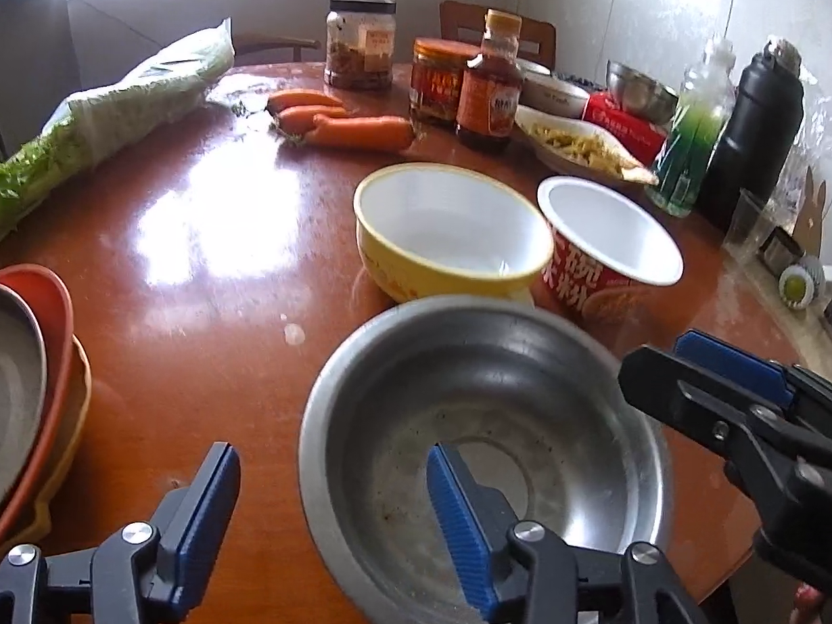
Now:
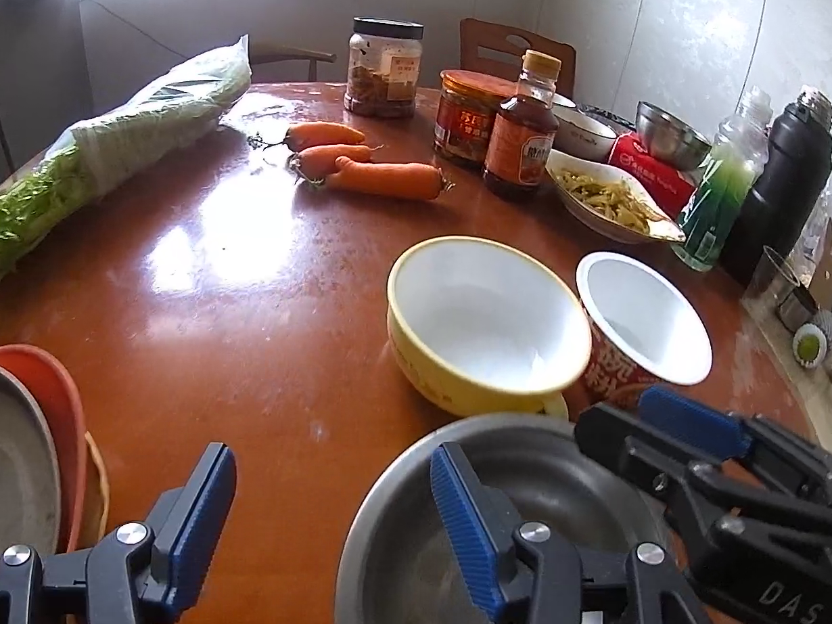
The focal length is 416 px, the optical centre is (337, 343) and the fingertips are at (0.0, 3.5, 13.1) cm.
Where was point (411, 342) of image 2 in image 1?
[376, 241]
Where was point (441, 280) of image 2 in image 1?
[408, 204]
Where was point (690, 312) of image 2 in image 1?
[658, 229]
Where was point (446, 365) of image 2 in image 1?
[408, 256]
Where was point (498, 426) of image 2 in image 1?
[460, 305]
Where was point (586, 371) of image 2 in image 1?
[555, 278]
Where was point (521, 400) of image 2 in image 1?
[483, 284]
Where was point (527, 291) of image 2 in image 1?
[489, 208]
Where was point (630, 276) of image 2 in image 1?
[596, 200]
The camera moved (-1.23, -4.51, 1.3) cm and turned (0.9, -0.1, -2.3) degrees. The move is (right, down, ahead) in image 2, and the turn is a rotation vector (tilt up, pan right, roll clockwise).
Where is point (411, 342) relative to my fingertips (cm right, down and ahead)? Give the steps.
Same point in image 1: (376, 241)
Lens distortion: small
Corrected for the turn = (376, 241) rotated by (-0.9, 0.1, 2.3) degrees = (381, 250)
Parallax in y = 250 - 342 = -92 px
Pixels from centre = 250 - 343 = -93 px
Depth = (focal length · move down - pixels from centre · move ahead) / parallax = (416 · (-4.51) - (-93) · 1.3) / (-92) = (-1876.16 - (-120.9)) / (-92) = -1755.26 / (-92) = 19.1 cm
Right of the camera = (x - centre x) · depth / focal length = (411 - 337) · 19.1 / 416 = 3.4 cm
Down from the camera = (y - centre y) · depth / focal length = (342 - 343) · 19.1 / 416 = 0.0 cm
From the fingertips = (right, down, depth) - fingertips = (3.4, 0.0, 19.1) - (0.0, 3.5, 13.1) = (3.4, -3.5, 6.0) cm
Between the fingers? no
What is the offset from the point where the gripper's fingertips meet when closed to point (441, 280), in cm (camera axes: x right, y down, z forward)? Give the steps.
Same point in image 1: (408, 204)
Lens distortion: too large to triangulate
Depth ≈ 24.0 cm
Right of the camera ≈ 6.2 cm
Down from the camera ≈ -3.7 cm
From the fingertips = (right, down, depth) - fingertips = (6.2, -3.7, 24.0) - (0.0, 3.5, 13.1) = (6.2, -7.2, 10.9) cm
Between the fingers? no
